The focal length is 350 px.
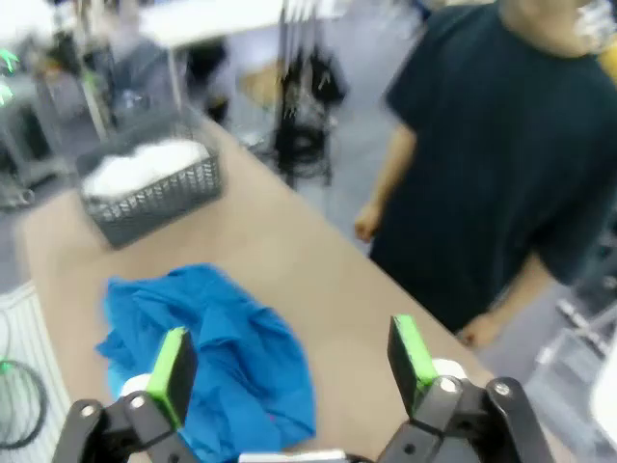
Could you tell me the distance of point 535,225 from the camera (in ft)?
1.642

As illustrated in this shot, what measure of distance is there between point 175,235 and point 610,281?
2.152 metres

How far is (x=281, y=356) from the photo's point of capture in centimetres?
50.2

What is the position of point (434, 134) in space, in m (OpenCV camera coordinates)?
(0.225, -0.191, 0.584)

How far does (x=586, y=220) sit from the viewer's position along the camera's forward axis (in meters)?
0.431

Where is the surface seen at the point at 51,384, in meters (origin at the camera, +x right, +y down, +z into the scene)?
(-0.559, 0.312, 0.569)

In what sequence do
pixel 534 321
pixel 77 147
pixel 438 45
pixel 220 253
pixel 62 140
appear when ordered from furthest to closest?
pixel 77 147, pixel 62 140, pixel 534 321, pixel 220 253, pixel 438 45

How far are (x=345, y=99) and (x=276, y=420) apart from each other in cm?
264.7

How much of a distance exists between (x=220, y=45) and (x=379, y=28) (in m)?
2.484

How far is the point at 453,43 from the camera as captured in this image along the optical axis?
489 mm

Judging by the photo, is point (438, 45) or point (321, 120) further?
point (321, 120)

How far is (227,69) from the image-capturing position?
3021 millimetres

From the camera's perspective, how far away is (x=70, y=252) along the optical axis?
2.040 ft

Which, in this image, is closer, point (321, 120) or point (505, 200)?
point (505, 200)

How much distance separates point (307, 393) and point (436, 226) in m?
0.394

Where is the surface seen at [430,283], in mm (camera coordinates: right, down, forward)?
(264, 91, 727)

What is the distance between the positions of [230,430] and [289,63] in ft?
4.913

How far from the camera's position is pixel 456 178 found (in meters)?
0.570

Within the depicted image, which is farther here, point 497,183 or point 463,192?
point 463,192

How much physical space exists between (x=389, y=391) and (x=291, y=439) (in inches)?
6.80

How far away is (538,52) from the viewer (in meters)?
0.373

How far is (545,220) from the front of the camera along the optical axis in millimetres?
486

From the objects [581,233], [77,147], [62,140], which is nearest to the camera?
[581,233]
